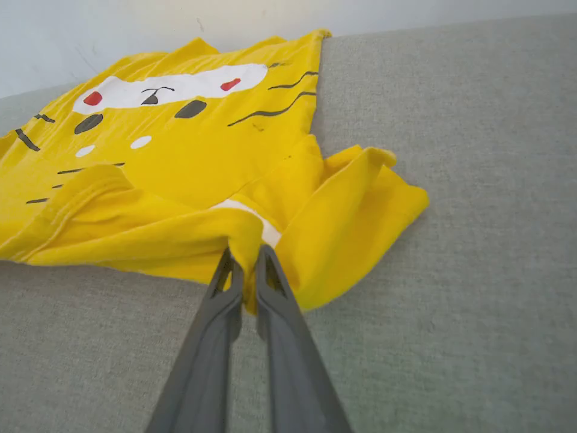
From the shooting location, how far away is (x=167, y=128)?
0.262 m

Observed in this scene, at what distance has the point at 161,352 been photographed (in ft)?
0.479

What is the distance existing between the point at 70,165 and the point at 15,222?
0.232 feet

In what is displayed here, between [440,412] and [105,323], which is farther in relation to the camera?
[105,323]

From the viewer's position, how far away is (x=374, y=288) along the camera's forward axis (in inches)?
6.04

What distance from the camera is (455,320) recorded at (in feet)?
0.462

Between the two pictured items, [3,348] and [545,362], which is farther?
[3,348]

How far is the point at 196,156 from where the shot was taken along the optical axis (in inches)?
9.04

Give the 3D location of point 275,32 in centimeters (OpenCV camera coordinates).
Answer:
(-2.0, -28.3, 45.2)

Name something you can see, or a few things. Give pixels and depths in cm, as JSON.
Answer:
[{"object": "garment", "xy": [168, 168], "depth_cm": 22.5}]

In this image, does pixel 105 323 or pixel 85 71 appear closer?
pixel 105 323

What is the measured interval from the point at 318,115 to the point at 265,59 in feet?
0.419

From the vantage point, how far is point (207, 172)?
0.215 meters

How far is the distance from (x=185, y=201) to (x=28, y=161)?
0.681ft

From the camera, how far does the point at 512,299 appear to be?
14.3 centimetres

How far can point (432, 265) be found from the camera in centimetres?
15.7

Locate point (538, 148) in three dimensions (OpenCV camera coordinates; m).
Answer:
(0.153, -0.042, 0.197)

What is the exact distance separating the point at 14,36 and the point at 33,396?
2.130 ft
